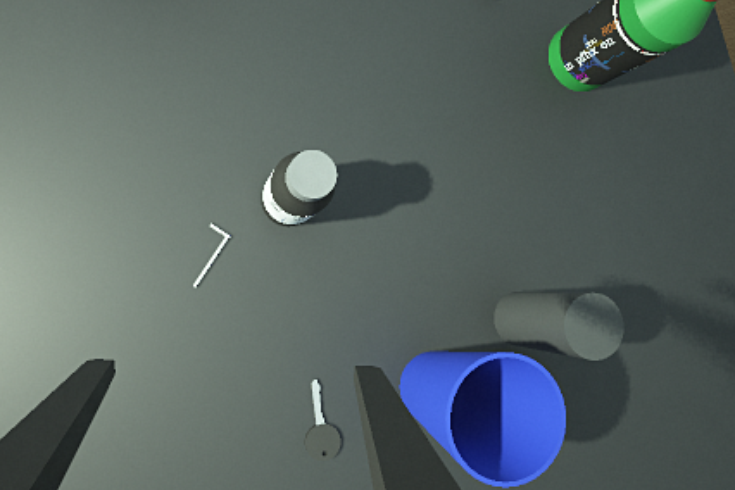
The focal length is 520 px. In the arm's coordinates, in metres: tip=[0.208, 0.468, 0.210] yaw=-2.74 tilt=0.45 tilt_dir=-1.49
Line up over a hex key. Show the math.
Hex key: pixel (214, 256)
Going straight down, the gripper lands at: (212, 310)
Gap right in the picture: about 0.000 m
Gap up in the picture: about 0.041 m
Picture right, in the arm's axes = (cos(yaw), sin(yaw)) = (cos(-2.74), sin(-2.74)) = (-0.920, -0.391)
Picture up, in the arm's axes = (-sin(yaw), cos(yaw)) = (0.391, -0.920)
Move = gap right * picture right + gap up * picture up = 0.000 * (-0.920, -0.391) + 0.041 * (0.391, -0.920) = (0.016, -0.038) m
Goal = tip + move = (0.208, 0.468) + (0.016, -0.038) = (0.224, 0.430) m
Distance to move = sqrt(0.016^2 + (-0.038)^2) = 0.041 m
Lined up before the move (within 0.02 m)? 0.041 >= 0.02, so no
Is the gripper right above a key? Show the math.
Key: pixel (321, 432)
Going straight down, the gripper lands at: (212, 310)
Gap right in the picture: about 0.085 m
Gap up in the picture: about -0.091 m
Picture right, in the arm's axes = (cos(yaw), sin(yaw)) = (cos(-2.74), sin(-2.74)) = (-0.920, -0.391)
Picture up, in the arm's axes = (-sin(yaw), cos(yaw)) = (0.391, -0.920)
Move = gap right * picture right + gap up * picture up = 0.085 * (-0.920, -0.391) + (-0.091) * (0.391, -0.920) = (-0.114, 0.050) m
Goal = tip + move = (0.208, 0.468) + (-0.114, 0.050) = (0.094, 0.518) m
Distance to move = sqrt((-0.114)^2 + 0.050^2) = 0.124 m
Lined up (within 0.02 m)? 0.124 >= 0.02, so no
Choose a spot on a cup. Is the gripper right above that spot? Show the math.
Cup: pixel (489, 411)
Going straight down, the gripper lands at: (212, 310)
Gap right in the picture: about 0.204 m
Gap up in the picture: about -0.069 m
Picture right, in the arm's axes = (cos(yaw), sin(yaw)) = (cos(-2.74), sin(-2.74)) = (-0.920, -0.391)
Picture up, in the arm's axes = (-sin(yaw), cos(yaw)) = (0.391, -0.920)
Move = gap right * picture right + gap up * picture up = 0.204 * (-0.920, -0.391) + (-0.069) * (0.391, -0.920) = (-0.215, -0.016) m
Goal = tip + move = (0.208, 0.468) + (-0.215, -0.016) = (-0.007, 0.452) m
Distance to move = sqrt((-0.215)^2 + (-0.016)^2) = 0.216 m
Lined up (within 0.02 m)? 0.216 >= 0.02, so no
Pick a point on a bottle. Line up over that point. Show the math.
Bottle: pixel (299, 187)
Going straight down, the gripper lands at: (212, 310)
Gap right in the picture: about 0.048 m
Gap up in the picture: about 0.080 m
Picture right, in the arm's axes = (cos(yaw), sin(yaw)) = (cos(-2.74), sin(-2.74)) = (-0.920, -0.391)
Picture up, in the arm's axes = (-sin(yaw), cos(yaw)) = (0.391, -0.920)
Move = gap right * picture right + gap up * picture up = 0.048 * (-0.920, -0.391) + 0.080 * (0.391, -0.920) = (-0.013, -0.092) m
Goal = tip + move = (0.208, 0.468) + (-0.013, -0.092) = (0.195, 0.376) m
Distance to move = sqrt((-0.013)^2 + (-0.092)^2) = 0.093 m
Lined up before the move (within 0.02 m)? 0.093 >= 0.02, so no
